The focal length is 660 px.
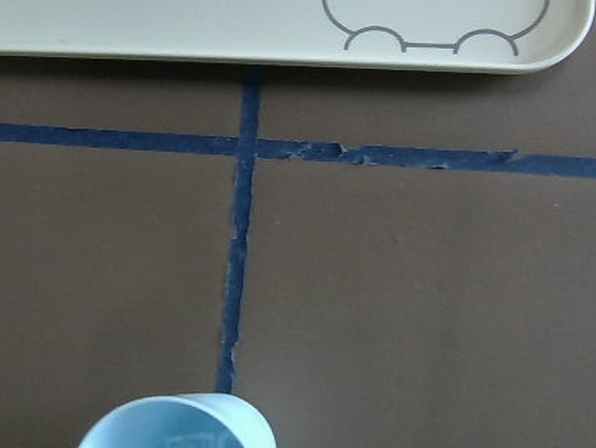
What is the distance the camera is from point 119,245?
13.55 inches

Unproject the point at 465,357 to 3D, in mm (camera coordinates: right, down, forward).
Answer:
(80, 63, 314)

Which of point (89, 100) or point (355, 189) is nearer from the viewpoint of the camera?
point (355, 189)

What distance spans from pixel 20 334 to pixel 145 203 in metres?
0.094

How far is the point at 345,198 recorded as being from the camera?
330 mm

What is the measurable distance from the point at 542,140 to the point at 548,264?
0.060 m

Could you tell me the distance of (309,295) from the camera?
0.327 meters

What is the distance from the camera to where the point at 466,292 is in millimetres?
317

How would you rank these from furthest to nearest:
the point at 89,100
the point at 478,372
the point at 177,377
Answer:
the point at 89,100 → the point at 177,377 → the point at 478,372

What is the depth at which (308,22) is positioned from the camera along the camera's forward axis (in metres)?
0.341

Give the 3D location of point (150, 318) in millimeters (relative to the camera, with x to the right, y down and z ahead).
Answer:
(-75, 48, 338)

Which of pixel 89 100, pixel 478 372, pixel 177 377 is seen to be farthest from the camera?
pixel 89 100

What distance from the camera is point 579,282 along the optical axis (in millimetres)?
310

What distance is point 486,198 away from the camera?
12.60 inches

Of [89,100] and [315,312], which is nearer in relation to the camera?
[315,312]

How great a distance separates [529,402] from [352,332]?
8.8 centimetres

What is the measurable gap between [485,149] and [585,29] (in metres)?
0.072

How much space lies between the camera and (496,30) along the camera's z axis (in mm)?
327

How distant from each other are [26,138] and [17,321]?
0.098m

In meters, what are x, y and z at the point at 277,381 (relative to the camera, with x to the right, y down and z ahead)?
(-0.010, 0.077, 0.325)

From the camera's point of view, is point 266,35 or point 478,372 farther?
point 266,35

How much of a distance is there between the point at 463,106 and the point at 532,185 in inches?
2.00

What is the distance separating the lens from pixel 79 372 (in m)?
0.340
